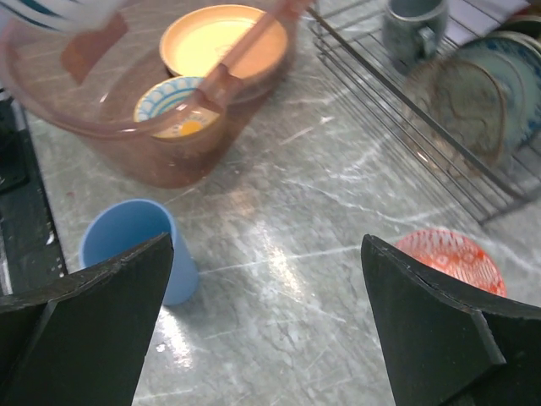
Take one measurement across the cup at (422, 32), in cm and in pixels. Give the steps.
Actual size ~ 8.7 cm
Opposite edges: (382, 32), (444, 32)
Size in pixels = 444 - 382 = 62 px
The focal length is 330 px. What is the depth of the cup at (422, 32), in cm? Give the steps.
Depth = focal length * actual size / size in pixels = 330 * 8.7 / 62 = 46.3 cm
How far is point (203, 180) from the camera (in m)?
0.48
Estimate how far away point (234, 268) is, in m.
0.41
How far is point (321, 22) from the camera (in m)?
0.46
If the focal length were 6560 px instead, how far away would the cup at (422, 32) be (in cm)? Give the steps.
Depth = focal length * actual size / size in pixels = 6560 * 8.7 / 62 = 920.5 cm
